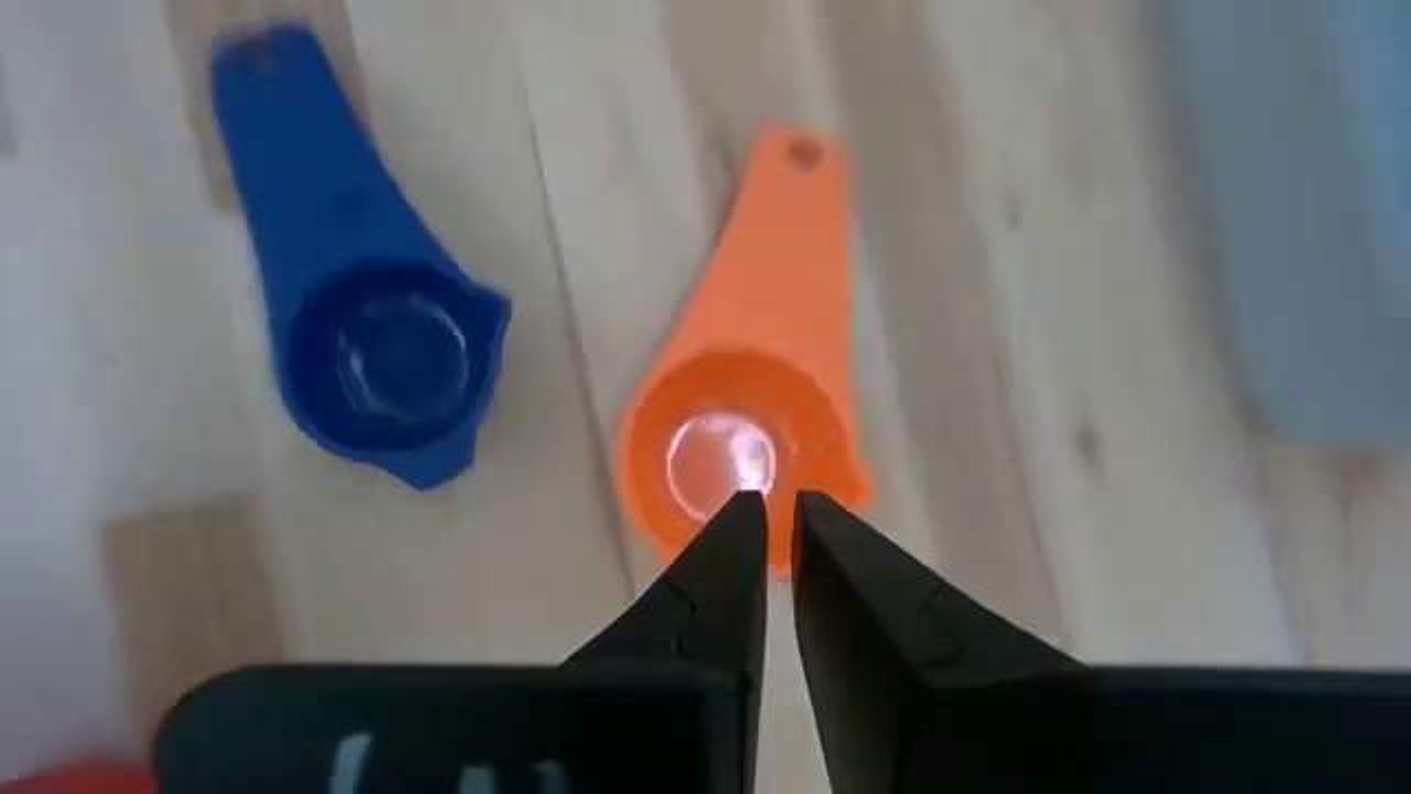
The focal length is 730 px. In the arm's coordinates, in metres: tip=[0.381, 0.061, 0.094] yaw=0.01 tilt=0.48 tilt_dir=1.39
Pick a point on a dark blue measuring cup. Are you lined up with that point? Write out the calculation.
Dark blue measuring cup: at (389, 327)
Spot straight below the gripper: (721, 505)
Error right in the image ≈ -0.089 m
Error up in the image ≈ 0.047 m
Image right, in the arm's axes = (cos(yaw), sin(yaw)) = (cos(0.01), sin(0.01)) = (1.000, 0.010)
Image up, in the arm's axes = (-sin(yaw), cos(yaw)) = (-0.010, 1.000)
Move = error right × image right + error up × image up = -0.089 × (1.000, 0.010) + 0.047 × (-0.010, 1.000) = (-0.089, 0.046) m
Target = tip + move = (0.381, 0.061) + (-0.089, 0.046) = (0.292, 0.107) m
Length of the move = √((-0.089)² + 0.046²) = 0.100 m
Lined up (within 0.02 m)? 0.100 ≥ 0.02, so no
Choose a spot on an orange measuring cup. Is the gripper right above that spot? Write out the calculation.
Orange measuring cup: at (737, 422)
Spot straight below the gripper: (721, 505)
Error right in the image ≈ 0.002 m
Error up in the image ≈ 0.022 m
Image right, in the arm's axes = (cos(yaw), sin(yaw)) = (cos(0.01), sin(0.01)) = (1.000, 0.010)
Image up, in the arm's axes = (-sin(yaw), cos(yaw)) = (-0.010, 1.000)
Move = error right × image right + error up × image up = 0.002 × (1.000, 0.010) + 0.022 × (-0.010, 1.000) = (0.002, 0.022) m
Target = tip + move = (0.381, 0.061) + (0.002, 0.022) = (0.383, 0.083) m
Length of the move = √(0.002² + 0.022²) = 0.022 m
Lined up (within 0.02 m)? 0.022 ≥ 0.02, so no
